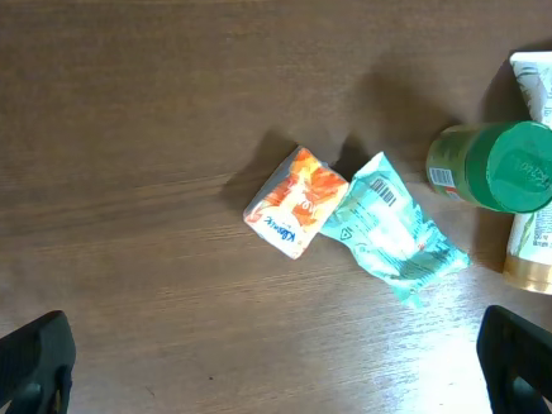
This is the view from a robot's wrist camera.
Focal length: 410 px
Question: Say which is more distant from the camera: the barcode at (438, 174) or the green round lid.
Answer: The barcode

Question: Estimate the orange pack's real width, not how big it looks in the image.
Answer: 0.056 m

Question: depth from camera for the orange pack
Answer: 0.317 m

Question: Tell me how far it is between the green round lid at (514, 156) and the barcode at (438, 174).
Answer: 0.064 m

